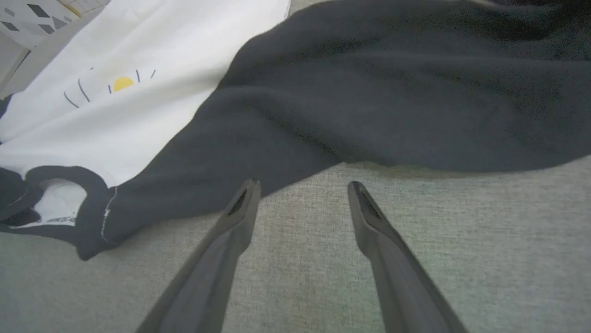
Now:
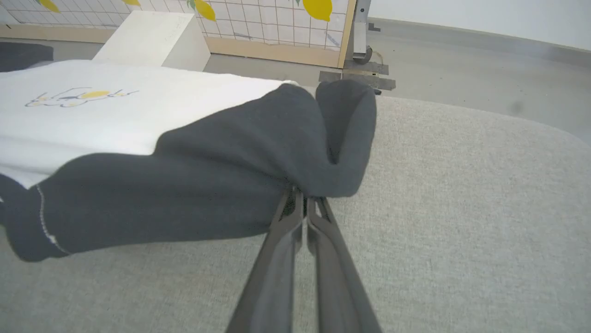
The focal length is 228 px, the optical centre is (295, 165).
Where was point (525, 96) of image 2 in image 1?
out of view
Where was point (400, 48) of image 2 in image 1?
out of view
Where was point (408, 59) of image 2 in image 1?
out of view
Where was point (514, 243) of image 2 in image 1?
out of view
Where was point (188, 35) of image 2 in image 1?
out of view
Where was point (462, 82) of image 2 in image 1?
out of view
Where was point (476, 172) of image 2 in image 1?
out of view
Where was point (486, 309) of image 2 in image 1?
out of view
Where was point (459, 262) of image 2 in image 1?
out of view
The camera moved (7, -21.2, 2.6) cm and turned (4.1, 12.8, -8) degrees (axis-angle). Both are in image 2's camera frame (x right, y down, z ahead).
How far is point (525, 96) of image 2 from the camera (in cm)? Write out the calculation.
Match in image 1: out of view, so can't triangulate
Depth by eye ≈ 74.8 cm
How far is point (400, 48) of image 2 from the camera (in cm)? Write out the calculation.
Match in image 1: out of view, so can't triangulate
Depth by eye ≈ 86.4 cm
